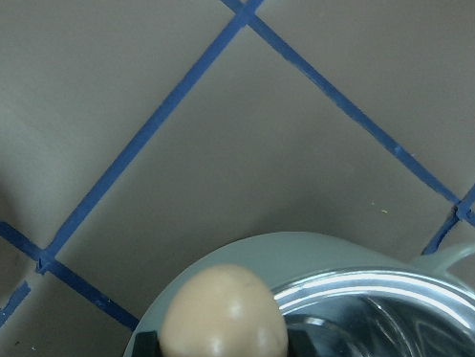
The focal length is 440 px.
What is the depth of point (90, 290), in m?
0.325
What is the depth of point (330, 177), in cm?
34.5
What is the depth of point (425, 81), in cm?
35.2
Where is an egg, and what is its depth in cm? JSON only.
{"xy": [223, 332], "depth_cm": 14.2}
